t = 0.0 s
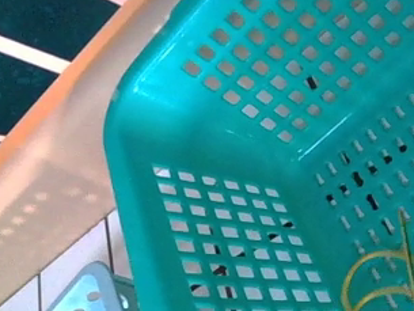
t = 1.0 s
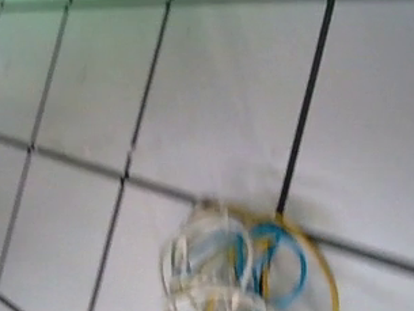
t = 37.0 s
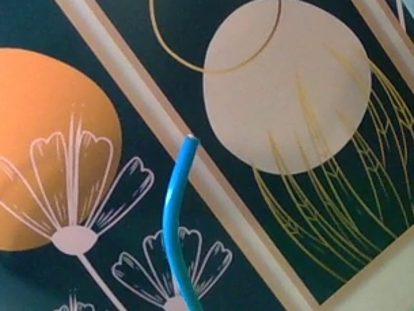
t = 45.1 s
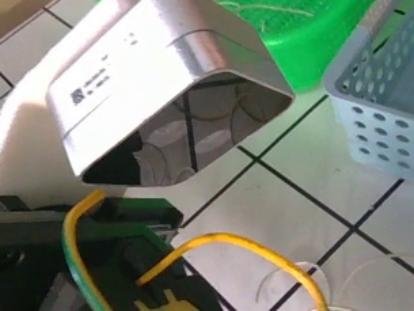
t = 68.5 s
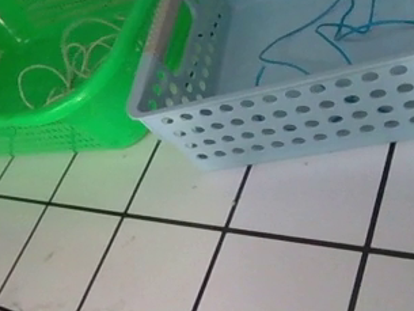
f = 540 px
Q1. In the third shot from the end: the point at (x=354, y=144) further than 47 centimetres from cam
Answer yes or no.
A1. yes

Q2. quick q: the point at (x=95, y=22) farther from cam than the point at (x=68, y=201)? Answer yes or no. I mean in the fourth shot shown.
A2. no

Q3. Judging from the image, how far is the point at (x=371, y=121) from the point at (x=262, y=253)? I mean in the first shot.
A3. About 9.0 centimetres.

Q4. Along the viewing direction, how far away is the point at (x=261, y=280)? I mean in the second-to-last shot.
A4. Depth: 37.5 centimetres.

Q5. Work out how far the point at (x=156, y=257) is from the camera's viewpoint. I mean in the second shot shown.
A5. Depth: 26.5 centimetres.

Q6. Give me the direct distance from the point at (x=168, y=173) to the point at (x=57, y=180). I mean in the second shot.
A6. approx 9.5 centimetres

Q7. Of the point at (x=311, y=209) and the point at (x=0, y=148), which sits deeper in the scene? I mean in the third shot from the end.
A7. The point at (x=311, y=209) is deeper.

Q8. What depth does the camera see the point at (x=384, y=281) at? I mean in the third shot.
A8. I'd say 80.7 centimetres.

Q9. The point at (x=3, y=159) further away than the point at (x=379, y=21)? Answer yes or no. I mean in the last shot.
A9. yes

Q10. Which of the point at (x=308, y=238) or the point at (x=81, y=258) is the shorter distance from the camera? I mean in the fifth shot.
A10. Closer: the point at (x=308, y=238)

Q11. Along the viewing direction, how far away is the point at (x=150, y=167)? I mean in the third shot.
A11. Maybe 72.7 centimetres.

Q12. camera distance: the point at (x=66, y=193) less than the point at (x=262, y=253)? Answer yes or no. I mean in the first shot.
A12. no

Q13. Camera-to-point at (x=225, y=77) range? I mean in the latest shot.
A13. I'd estimate 46.1 centimetres.

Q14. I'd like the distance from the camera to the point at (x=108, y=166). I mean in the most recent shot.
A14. About 48.1 centimetres.

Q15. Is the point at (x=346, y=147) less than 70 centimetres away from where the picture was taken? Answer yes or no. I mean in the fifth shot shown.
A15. yes

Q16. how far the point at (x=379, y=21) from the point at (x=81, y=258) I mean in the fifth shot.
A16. approx 29.7 centimetres

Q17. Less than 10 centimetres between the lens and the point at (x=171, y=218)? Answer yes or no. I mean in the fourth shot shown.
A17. no

